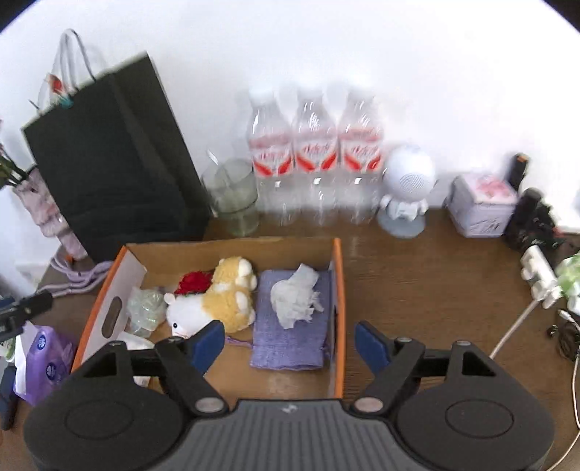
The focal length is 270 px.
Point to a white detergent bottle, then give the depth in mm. can't see any white detergent bottle
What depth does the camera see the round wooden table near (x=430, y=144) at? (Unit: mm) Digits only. not in view
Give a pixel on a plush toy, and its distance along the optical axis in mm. (x=220, y=297), 302mm
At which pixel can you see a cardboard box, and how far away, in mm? (x=337, y=290), 276mm
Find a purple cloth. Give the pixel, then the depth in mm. (x=288, y=349), 290mm
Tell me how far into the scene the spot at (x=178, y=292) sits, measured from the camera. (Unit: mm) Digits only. 326
